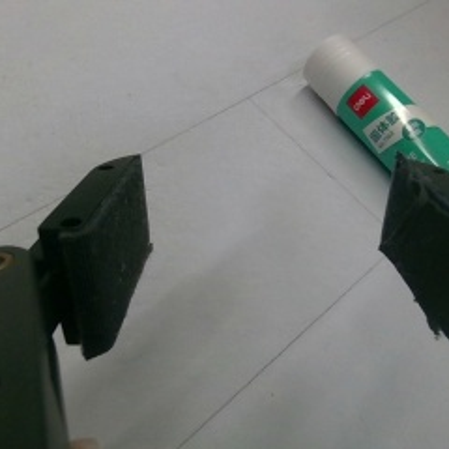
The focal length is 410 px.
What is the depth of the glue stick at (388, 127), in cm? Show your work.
Physical size ≈ 2.4 cm
Edges: (368, 148), (412, 103)
Size in pixels = sqrt((412 - 368)^2 + (148 - 103)^2) = 63 px
Distance = focal length * physical size / size in pixels = 410 * 2.4 / 63 = 15.6 cm
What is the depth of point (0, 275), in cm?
7.1
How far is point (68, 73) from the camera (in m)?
0.178
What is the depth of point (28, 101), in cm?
16.8
